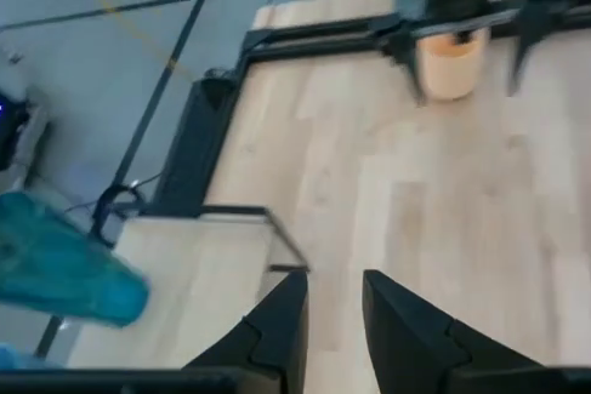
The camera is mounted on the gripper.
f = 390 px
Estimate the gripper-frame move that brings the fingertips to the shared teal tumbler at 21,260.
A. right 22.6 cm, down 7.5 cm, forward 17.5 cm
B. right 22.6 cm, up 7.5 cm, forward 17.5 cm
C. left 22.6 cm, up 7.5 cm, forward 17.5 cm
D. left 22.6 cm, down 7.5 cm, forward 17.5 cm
D.
